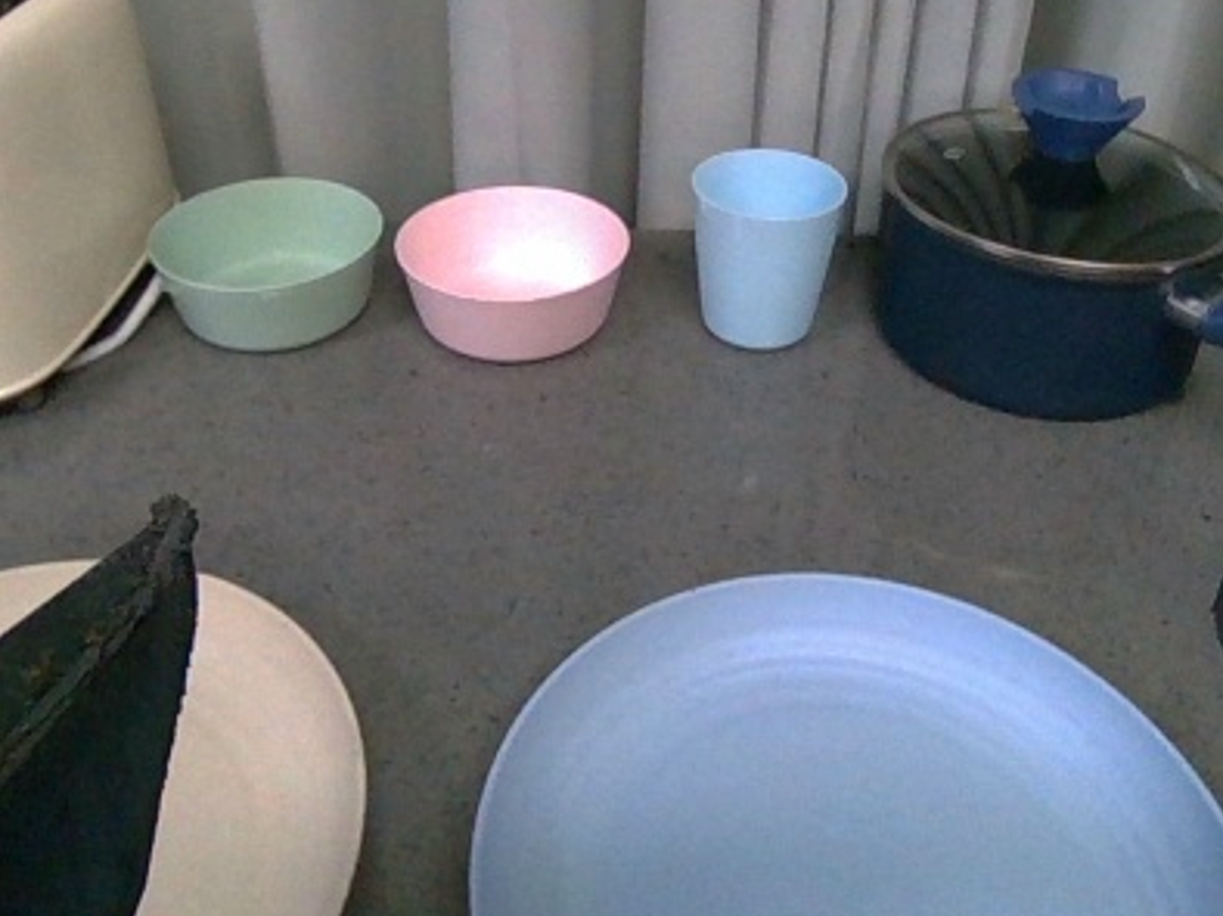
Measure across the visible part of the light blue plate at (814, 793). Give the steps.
True span ≈ 21.9 cm
Opposite edges: (485, 793), (1209, 793)
Span in the image = 1209 - 485 = 724 px
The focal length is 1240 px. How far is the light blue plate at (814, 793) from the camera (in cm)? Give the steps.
Distance = focal length * true span / span in the image = 1240 * 21.9 / 724 = 37.5 cm
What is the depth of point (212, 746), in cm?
40.0
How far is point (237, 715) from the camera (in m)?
0.406
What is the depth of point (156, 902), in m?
0.357
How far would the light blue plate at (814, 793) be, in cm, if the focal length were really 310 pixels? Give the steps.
Distance = focal length * true span / span in the image = 310 * 21.9 / 724 = 9.4 cm
